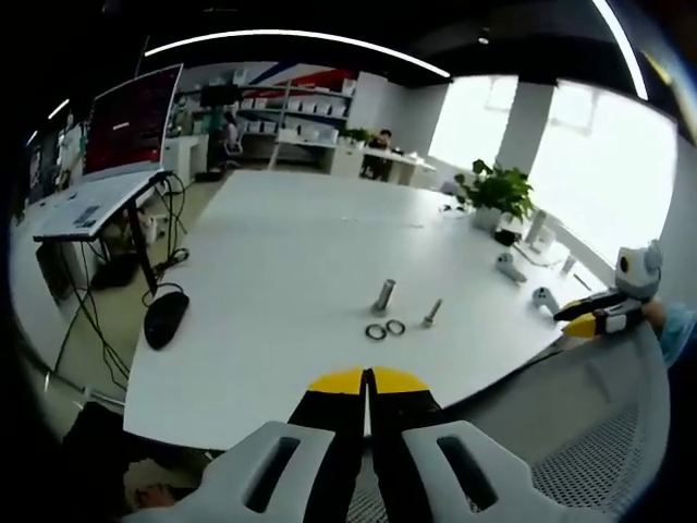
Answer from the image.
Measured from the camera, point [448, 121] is 347 centimetres away.
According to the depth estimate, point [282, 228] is 58 centimetres from the camera.
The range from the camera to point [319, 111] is 445 centimetres.
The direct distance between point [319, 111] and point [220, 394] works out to 571 centimetres.
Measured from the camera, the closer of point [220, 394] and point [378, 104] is point [220, 394].
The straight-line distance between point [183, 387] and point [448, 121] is 467 centimetres.
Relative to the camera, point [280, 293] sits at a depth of 38 centimetres.
